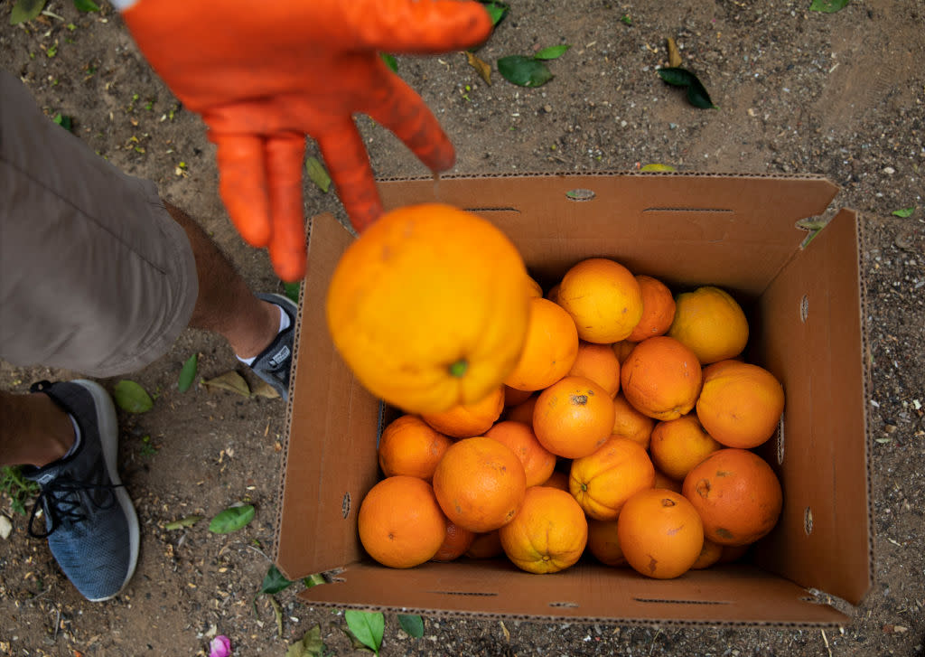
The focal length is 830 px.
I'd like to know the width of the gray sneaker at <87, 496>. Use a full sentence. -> The width across the gray sneaker at <87, 496> works out to 10.9 cm.
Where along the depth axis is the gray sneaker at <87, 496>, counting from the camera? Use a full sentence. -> Looking through the camera, the gray sneaker at <87, 496> is about 97.2 cm away.
